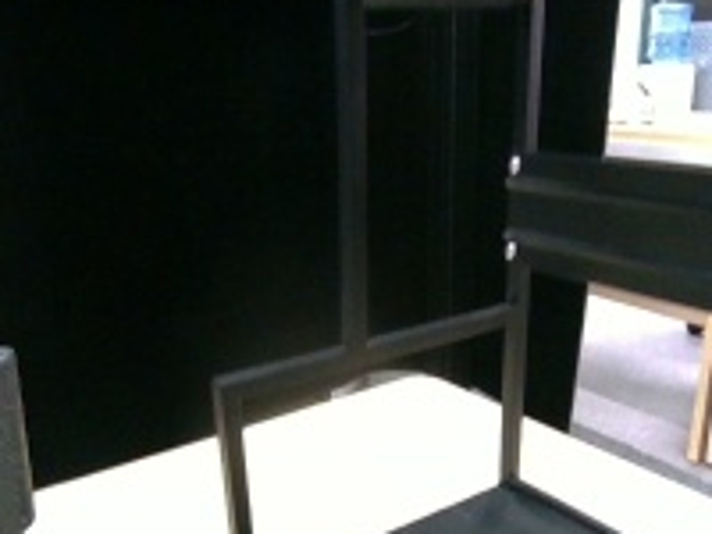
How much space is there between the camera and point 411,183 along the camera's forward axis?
1.551 metres

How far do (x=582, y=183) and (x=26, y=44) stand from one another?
1131 millimetres

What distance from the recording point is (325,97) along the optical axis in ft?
5.351

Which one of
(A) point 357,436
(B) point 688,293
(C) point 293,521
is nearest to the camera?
(B) point 688,293

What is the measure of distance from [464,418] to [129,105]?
3.323ft

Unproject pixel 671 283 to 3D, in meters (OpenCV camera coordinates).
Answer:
(0.143, 0.008, 0.357)

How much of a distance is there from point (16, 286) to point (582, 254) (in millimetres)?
1150

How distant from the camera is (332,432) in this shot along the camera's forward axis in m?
0.573

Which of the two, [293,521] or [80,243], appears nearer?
[293,521]

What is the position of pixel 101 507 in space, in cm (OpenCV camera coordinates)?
(-16.4, 15.5, 48.3)

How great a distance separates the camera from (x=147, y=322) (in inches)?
58.45

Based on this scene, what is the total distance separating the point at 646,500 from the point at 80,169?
1.133 meters

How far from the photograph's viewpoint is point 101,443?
1.487 meters

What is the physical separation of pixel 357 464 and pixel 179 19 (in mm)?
1116

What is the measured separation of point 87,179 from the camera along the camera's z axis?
53.37 inches

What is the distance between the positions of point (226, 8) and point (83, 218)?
0.477m

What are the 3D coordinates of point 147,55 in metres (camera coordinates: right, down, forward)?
(-0.373, -0.377, 1.397)

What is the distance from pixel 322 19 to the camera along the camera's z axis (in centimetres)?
160.7

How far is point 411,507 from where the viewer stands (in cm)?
47.5

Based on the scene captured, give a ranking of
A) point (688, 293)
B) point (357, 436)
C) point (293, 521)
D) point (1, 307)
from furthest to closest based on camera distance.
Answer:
1. point (1, 307)
2. point (357, 436)
3. point (293, 521)
4. point (688, 293)

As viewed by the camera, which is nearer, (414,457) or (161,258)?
(414,457)

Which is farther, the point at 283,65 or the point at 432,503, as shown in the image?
the point at 283,65

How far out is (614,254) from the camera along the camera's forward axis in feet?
1.252
